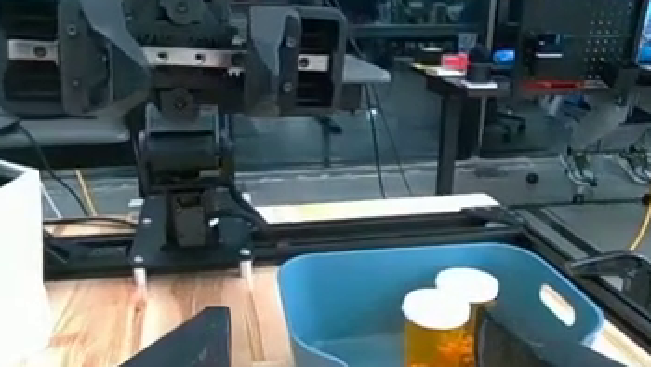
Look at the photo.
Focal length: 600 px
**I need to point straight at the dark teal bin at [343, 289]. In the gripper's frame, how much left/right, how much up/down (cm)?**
1.8 centimetres right / 16.4 centimetres down

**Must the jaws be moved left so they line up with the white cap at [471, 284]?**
no

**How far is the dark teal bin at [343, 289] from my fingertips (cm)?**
38.2 centimetres

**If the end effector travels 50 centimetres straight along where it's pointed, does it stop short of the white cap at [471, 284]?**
no

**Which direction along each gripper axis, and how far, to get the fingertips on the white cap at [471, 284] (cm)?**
11.3 centimetres right / 14.4 centimetres down / 31.4 centimetres forward

